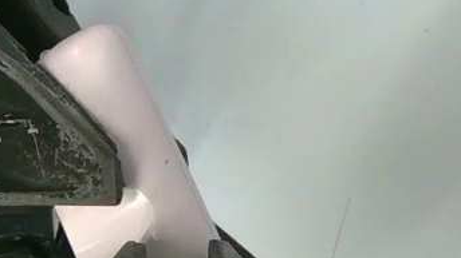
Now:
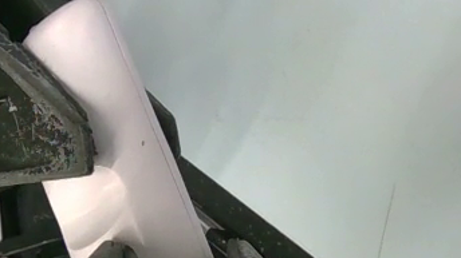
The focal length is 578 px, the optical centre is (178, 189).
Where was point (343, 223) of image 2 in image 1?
[298, 233]
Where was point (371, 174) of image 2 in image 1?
[328, 186]
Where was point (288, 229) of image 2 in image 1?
[242, 235]
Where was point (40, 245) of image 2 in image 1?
out of view
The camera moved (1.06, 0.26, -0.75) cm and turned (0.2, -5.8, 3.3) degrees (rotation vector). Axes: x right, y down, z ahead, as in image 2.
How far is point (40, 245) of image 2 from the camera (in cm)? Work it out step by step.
Match in image 1: out of view, so can't triangulate
Estimated depth ≈ 40.6 cm
